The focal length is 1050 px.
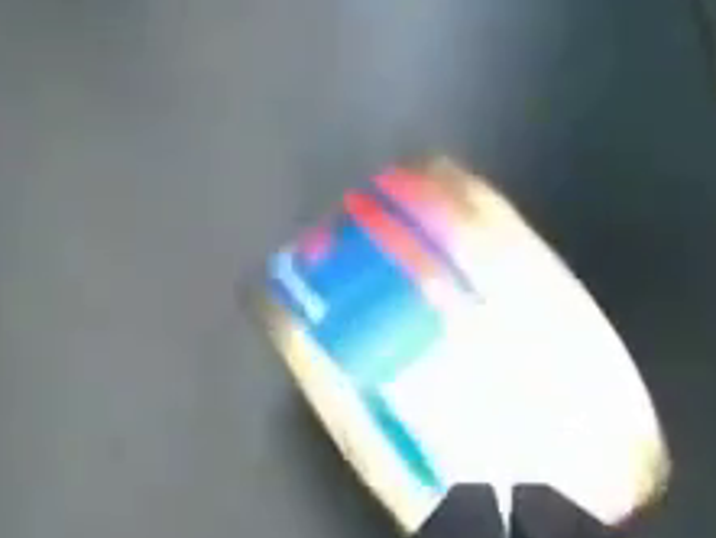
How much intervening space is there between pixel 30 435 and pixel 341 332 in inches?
4.29

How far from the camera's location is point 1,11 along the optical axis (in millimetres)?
303

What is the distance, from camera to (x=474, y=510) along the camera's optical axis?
0.310 ft

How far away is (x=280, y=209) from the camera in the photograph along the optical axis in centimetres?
27.5

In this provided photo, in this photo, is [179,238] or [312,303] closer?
[312,303]

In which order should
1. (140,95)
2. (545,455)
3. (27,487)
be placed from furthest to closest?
(140,95)
(27,487)
(545,455)

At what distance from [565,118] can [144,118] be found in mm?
112

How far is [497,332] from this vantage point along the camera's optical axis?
17.0cm

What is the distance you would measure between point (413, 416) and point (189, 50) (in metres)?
0.161

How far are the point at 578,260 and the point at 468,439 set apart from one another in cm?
11.0

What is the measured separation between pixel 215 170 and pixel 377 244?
10.7cm

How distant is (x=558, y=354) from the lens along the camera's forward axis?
169mm

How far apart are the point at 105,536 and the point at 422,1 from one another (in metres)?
0.166

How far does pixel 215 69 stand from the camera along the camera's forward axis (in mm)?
293

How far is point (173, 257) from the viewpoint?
0.885 ft

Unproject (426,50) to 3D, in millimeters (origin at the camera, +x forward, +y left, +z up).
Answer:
(293, -19, 59)

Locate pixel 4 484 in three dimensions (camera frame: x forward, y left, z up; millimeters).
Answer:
(247, 82, -50)

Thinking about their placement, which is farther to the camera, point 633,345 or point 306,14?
point 306,14

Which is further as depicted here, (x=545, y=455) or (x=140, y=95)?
(x=140, y=95)

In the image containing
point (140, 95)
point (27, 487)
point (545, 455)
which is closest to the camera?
point (545, 455)

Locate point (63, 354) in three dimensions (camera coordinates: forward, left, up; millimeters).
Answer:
(260, 71, -21)

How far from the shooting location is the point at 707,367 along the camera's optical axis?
253 millimetres

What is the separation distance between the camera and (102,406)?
254mm
